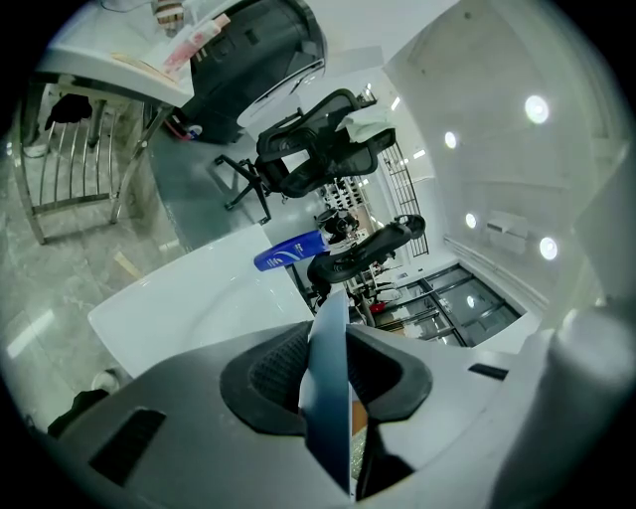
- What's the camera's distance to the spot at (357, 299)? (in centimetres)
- 89.5cm
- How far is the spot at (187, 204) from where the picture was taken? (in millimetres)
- 644mm
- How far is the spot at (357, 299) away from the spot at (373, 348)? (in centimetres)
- 87.7cm
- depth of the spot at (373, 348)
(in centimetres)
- 7.4cm
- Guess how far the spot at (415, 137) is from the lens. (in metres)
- 4.236m
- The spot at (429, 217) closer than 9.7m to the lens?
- yes
